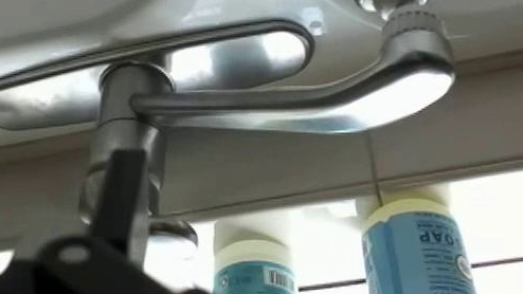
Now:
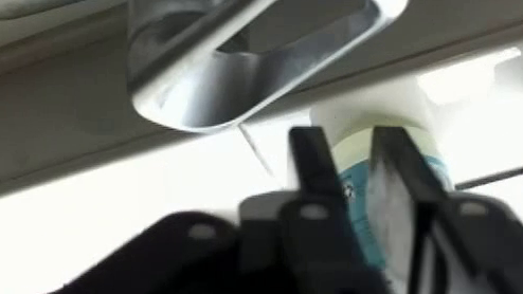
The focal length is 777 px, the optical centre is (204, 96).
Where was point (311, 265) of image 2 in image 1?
on the gripper
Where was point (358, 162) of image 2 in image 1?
[235, 262]
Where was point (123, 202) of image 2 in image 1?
hidden
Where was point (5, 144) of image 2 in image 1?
out of view
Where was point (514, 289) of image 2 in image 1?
on the gripper
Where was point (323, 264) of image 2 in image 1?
on the gripper
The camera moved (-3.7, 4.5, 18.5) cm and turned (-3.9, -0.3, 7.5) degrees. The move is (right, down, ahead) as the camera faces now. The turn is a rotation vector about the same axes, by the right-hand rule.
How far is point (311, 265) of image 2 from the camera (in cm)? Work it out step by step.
Match in image 1: it moves with the camera, so can't triangulate
Depth ≈ 10.6 cm
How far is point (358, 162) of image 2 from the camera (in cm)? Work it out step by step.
Match in image 1: (235, 262)
Lens distortion: small
With the camera's turn undone = (235, 262) rotated by (3.9, 0.3, -7.5) degrees = (256, 202)
Shift in x = 256 - 358 = -102 px
Pixels from centre = 256 - 204 = 52 px
Depth = (focal length · move right - pixels from centre · move ahead) / shift = (777 · (-3.7) - 52 · 18.5) / (-102) = (-2874.9 - 962) / (-102) = -3836.9 / (-102) = 37.6 cm
